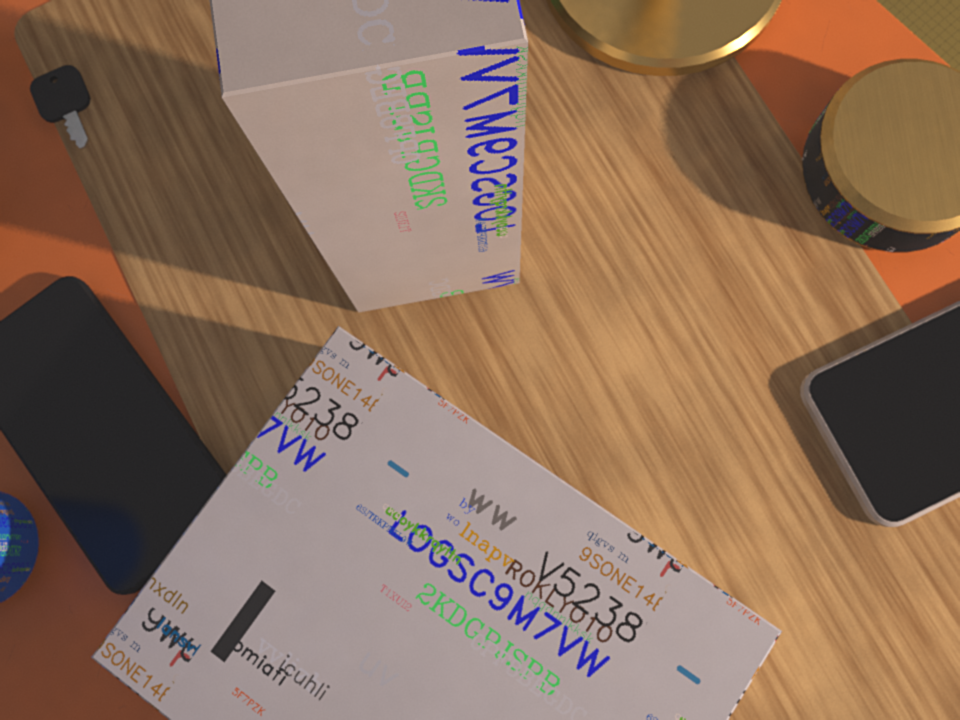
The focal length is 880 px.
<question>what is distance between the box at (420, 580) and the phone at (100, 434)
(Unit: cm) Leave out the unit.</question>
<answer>17.3</answer>
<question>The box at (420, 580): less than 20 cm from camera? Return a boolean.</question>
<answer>False</answer>
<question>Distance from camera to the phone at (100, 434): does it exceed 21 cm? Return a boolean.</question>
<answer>True</answer>
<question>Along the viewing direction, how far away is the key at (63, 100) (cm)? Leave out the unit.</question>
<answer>44.8</answer>
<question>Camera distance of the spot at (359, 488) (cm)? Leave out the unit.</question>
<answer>34.7</answer>
